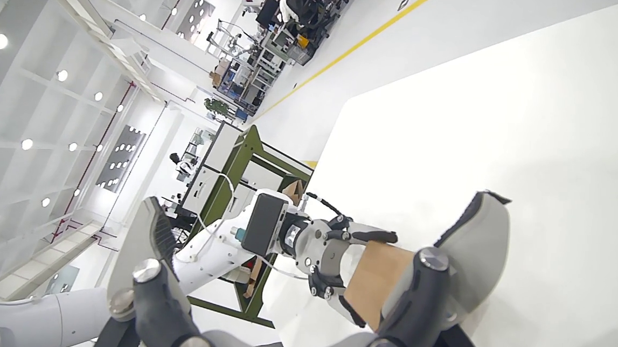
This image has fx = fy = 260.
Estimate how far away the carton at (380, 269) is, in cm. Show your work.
Physical span ~ 7.8 cm
Edges: (357, 313), (393, 246)
Span in pixels = sqrt((393 - 357)**2 + (313 - 246)**2) = 76 px
Distance from the camera = focal length * physical span / span in pixels = 260 * 7.8 / 76 = 26.7 cm
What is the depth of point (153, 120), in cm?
503.5
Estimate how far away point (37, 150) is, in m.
3.711
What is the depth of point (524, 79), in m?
0.295
